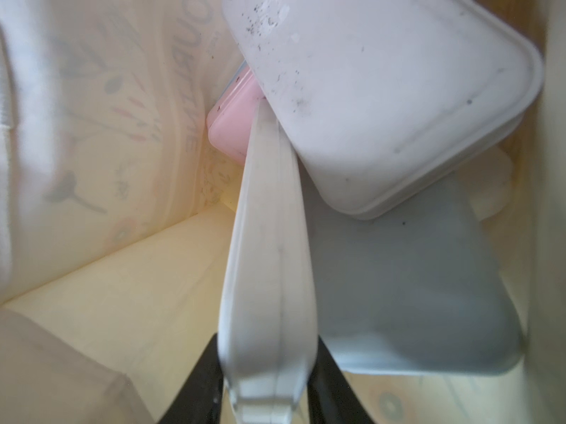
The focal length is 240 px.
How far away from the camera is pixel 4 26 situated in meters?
0.085

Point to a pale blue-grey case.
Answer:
(405,294)

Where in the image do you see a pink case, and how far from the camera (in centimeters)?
(232, 121), 18.0 centimeters

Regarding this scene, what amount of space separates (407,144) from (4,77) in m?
0.162

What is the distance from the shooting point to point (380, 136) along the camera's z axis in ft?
0.326

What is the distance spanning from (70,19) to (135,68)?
1.37 inches

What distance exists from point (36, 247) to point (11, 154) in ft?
0.127

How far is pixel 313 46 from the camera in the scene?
0.115 m

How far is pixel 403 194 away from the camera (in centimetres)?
10.3

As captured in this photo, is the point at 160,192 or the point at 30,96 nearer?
the point at 30,96

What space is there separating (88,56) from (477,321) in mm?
204

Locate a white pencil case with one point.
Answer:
(267, 257)

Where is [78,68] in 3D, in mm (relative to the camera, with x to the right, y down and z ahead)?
(-100, -66, 107)

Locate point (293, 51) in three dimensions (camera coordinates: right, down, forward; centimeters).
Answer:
(0.5, -7.6, 12.1)

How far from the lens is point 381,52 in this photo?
99mm

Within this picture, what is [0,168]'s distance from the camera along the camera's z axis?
3.40 inches

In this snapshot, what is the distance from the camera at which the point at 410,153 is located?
0.307 feet

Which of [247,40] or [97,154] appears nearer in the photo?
[97,154]

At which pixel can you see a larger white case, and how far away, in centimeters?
[387,91], 9.8 centimeters

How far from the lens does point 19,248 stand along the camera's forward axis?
0.094 meters
